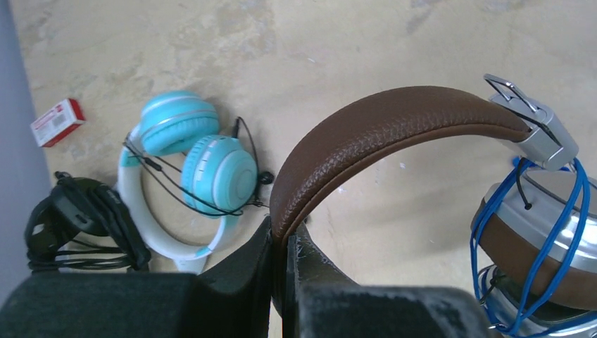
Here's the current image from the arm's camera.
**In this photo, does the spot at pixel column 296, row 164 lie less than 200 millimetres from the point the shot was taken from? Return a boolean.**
true

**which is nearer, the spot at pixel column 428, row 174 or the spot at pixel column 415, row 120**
spot at pixel column 415, row 120

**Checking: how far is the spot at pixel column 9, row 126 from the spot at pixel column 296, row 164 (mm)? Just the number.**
551

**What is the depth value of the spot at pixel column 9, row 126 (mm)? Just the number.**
448

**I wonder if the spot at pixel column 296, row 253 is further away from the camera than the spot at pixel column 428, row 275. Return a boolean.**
false

